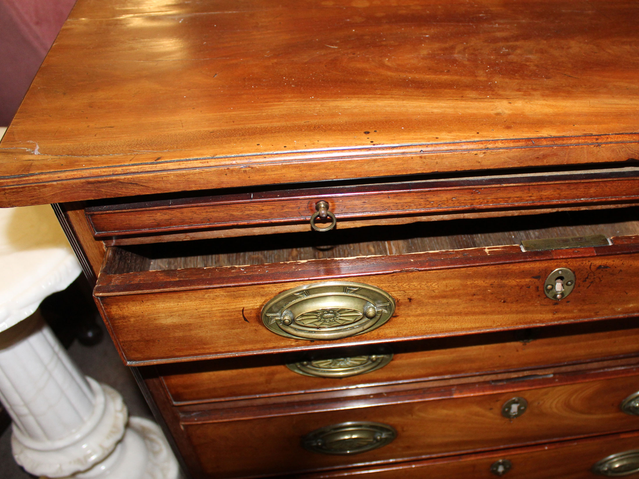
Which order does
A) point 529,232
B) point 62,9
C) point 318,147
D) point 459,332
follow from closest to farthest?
1. point 318,147
2. point 459,332
3. point 529,232
4. point 62,9

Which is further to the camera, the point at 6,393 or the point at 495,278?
the point at 6,393

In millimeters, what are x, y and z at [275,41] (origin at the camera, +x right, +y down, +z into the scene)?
(-53, -238, 607)

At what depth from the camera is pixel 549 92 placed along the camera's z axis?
52 cm

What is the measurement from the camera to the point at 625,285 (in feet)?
1.72

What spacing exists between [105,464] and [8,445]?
1.26 ft

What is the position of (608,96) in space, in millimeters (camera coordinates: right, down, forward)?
(292, -144, 514)

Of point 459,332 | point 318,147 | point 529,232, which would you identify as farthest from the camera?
point 529,232

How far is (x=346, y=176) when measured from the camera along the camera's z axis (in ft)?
1.49

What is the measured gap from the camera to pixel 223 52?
588 millimetres

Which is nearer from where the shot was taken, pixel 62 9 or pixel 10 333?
pixel 10 333

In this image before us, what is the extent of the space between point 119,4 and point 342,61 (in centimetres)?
35

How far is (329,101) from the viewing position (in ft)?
1.66

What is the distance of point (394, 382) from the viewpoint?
2.26 feet

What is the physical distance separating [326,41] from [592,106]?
30 cm

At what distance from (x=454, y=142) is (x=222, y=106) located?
23cm

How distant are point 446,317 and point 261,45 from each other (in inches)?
14.9

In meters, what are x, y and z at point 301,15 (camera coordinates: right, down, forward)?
(-0.02, -0.29, 0.66)

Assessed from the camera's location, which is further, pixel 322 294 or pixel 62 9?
pixel 62 9

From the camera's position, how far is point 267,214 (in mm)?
483

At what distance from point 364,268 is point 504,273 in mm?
137

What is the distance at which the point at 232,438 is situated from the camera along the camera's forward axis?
71 cm

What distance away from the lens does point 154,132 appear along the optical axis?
47 centimetres
